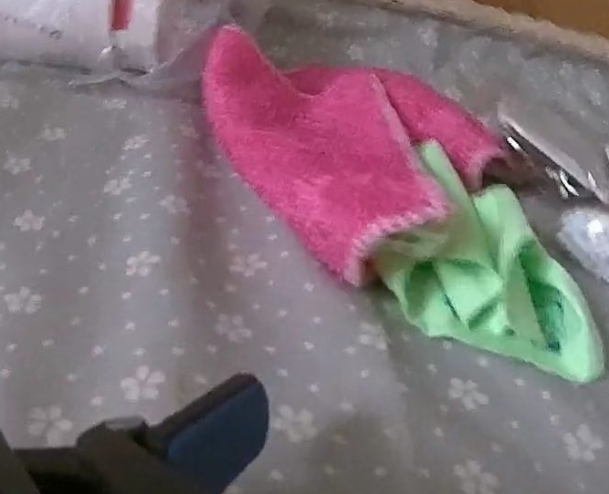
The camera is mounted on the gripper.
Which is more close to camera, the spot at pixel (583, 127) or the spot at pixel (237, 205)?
The spot at pixel (237, 205).
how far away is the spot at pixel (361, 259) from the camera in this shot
7.8 inches.
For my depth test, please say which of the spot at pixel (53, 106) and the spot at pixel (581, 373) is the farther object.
The spot at pixel (53, 106).
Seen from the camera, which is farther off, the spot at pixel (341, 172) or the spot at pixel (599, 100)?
The spot at pixel (599, 100).
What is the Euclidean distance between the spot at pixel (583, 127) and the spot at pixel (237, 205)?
10.8 inches.
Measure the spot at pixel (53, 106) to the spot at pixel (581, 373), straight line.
9.9 inches.
